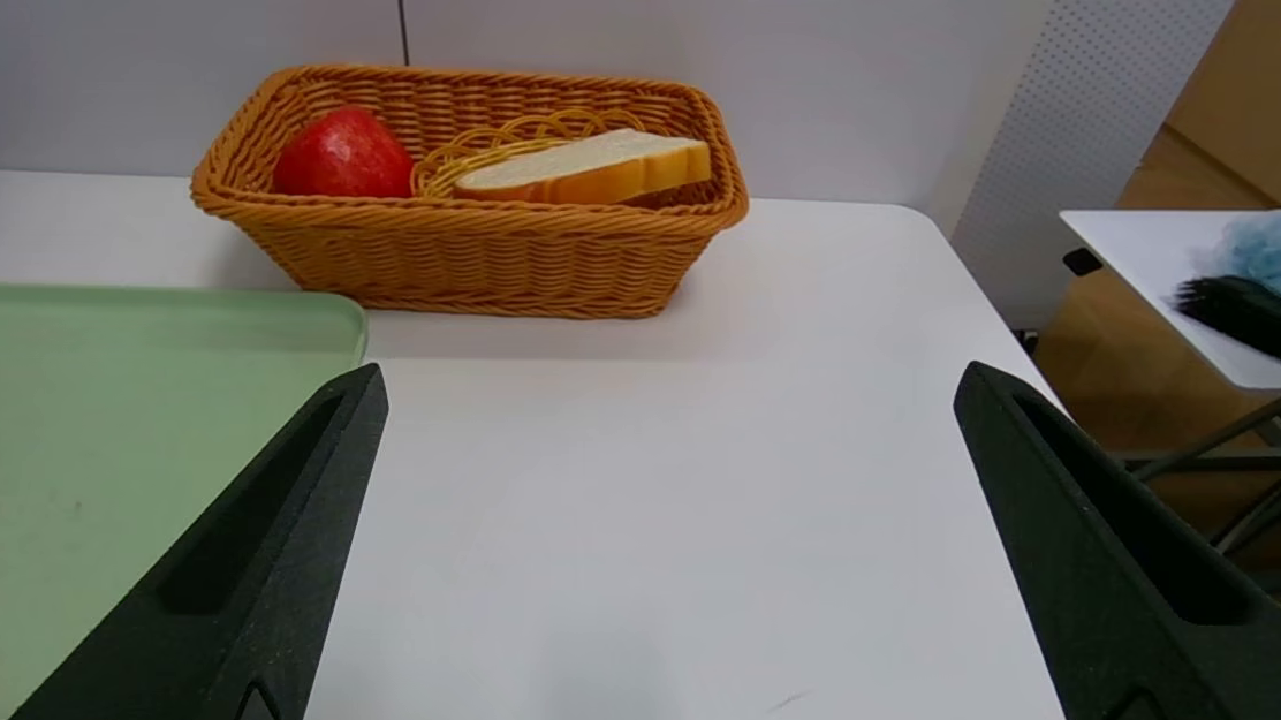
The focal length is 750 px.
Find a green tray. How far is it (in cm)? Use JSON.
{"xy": [73, 407], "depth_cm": 37.5}
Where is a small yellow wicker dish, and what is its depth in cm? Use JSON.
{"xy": [529, 134], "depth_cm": 51.5}
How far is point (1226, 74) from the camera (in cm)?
258.6
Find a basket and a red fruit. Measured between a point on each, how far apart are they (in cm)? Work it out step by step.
Basket: at (421, 255), depth ≈ 40.6 cm
Red fruit: at (345, 159), depth ≈ 41.1 cm
Offset across the image ≈ 6.9 cm
Depth offset = 41.1 − 40.6 = 0.5 cm
Total distance = √(offset across the image² + depth offset²) = √(6.9² + 0.5²) = 6.9 cm
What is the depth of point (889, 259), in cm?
54.5
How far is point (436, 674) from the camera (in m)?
0.288
